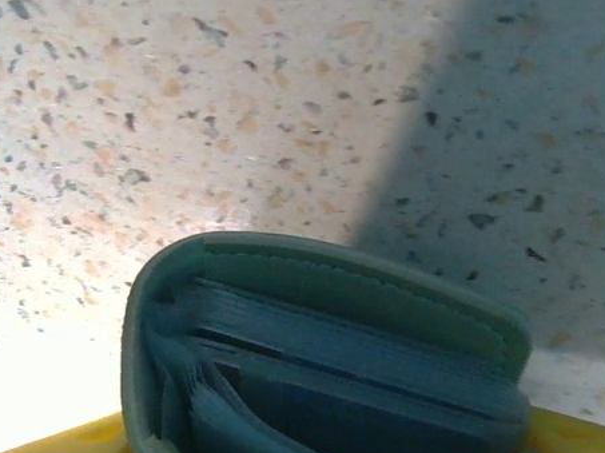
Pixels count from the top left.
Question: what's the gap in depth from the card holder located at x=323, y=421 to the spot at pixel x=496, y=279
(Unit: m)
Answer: 0.022 m

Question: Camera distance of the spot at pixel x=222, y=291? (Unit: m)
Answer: 0.088 m

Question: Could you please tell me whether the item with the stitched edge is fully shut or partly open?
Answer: Partly open

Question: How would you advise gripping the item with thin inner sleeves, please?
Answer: Gently, by its outer cover

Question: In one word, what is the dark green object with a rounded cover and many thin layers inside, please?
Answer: Cardholder

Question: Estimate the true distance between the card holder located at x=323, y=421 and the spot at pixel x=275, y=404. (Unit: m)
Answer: 0.008 m

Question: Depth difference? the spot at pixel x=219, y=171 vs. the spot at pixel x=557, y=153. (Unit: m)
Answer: 0.020 m

